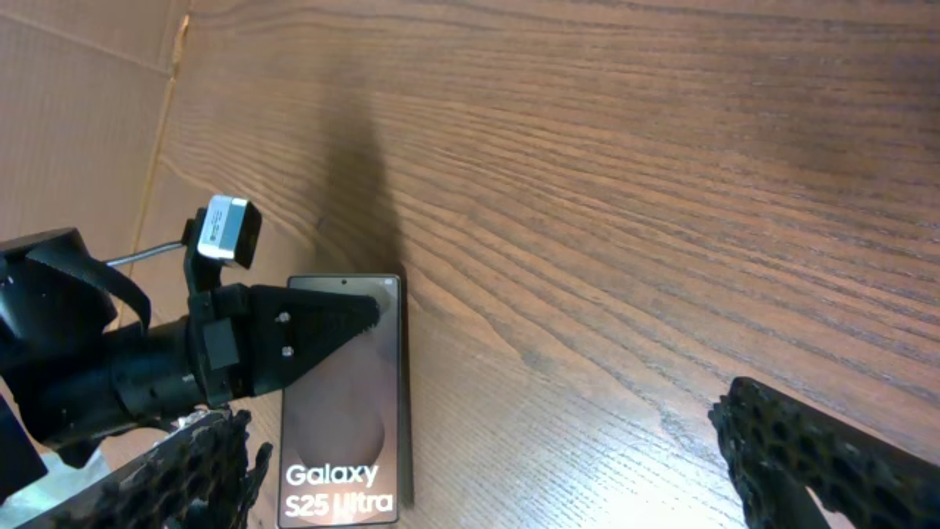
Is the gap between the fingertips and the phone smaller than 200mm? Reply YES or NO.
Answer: NO.
